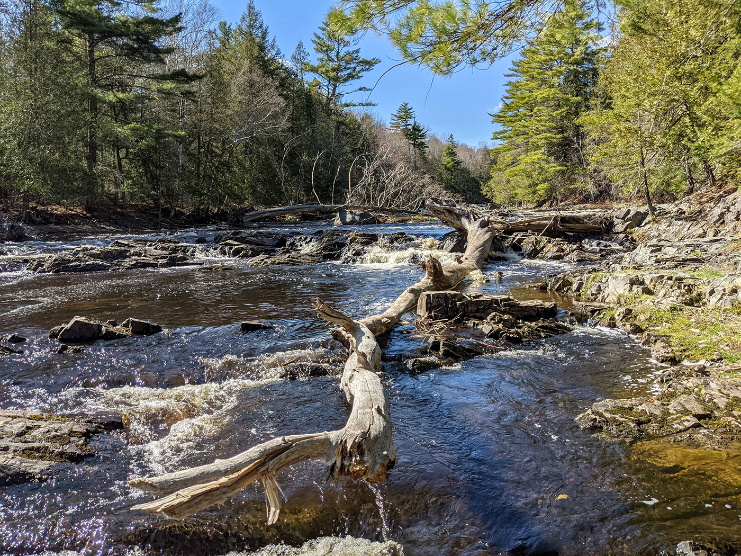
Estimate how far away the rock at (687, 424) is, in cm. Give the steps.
Edges: (671, 426), (698, 420)
True size ~ 23.6 cm
Apparent size = sqrt((698 - 671)**2 + (426 - 420)**2) = 28 px
Focal length ~ 400 px
Distance = focal length * true size / apparent size = 400 * 23.6 / 28 = 337.1 cm
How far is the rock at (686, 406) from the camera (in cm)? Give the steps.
Edges: (668, 405), (711, 413)
True size ~ 38.6 cm
Apparent size = sqrt((711 - 668)**2 + (413 - 405)**2) = 44 px
Distance = focal length * true size / apparent size = 400 * 38.6 / 44 = 350.9 cm
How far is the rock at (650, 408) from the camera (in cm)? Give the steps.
Edges: (634, 409), (663, 409)
True size ~ 25.9 cm
Apparent size = 663 - 634 = 29 px
Distance = focal length * true size / apparent size = 400 * 25.9 / 29 = 357.2 cm
